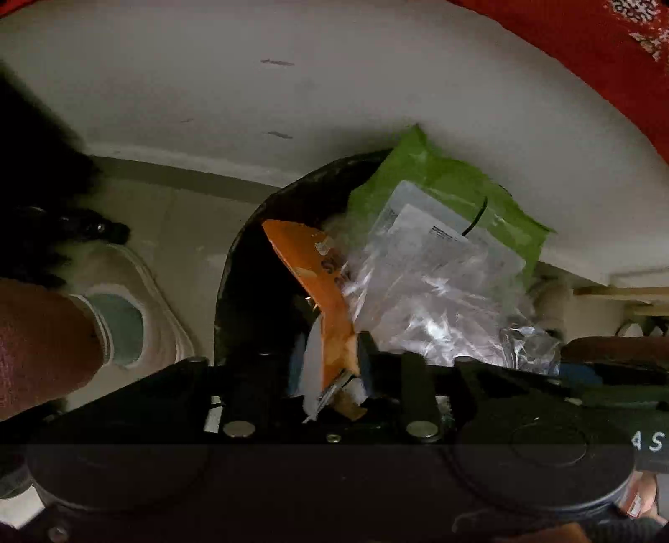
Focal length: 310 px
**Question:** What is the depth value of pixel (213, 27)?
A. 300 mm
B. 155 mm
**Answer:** B.

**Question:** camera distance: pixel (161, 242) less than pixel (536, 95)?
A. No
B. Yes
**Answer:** A.

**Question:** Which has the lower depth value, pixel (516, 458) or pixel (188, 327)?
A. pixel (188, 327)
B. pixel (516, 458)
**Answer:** B.

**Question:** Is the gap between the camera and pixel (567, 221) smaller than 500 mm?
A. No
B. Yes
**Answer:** B.

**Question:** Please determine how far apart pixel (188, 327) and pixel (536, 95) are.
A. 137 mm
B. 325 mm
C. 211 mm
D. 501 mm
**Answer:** D.

